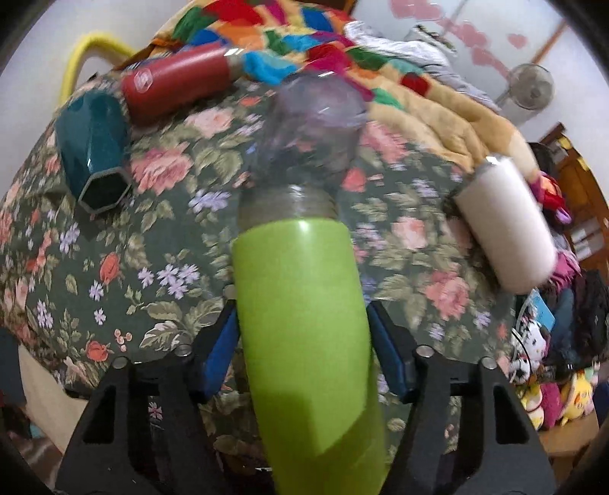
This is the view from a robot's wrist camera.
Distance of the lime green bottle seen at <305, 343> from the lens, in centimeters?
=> It's 8 cm away.
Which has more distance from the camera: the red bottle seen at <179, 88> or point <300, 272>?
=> The more distant is the red bottle seen at <179, 88>.
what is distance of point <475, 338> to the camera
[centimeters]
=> It's about 18 cm away.
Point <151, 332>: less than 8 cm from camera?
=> No
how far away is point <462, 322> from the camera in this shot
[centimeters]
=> 18 cm.
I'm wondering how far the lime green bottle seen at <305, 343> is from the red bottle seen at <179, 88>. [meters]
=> Around 0.23 m, point to point.
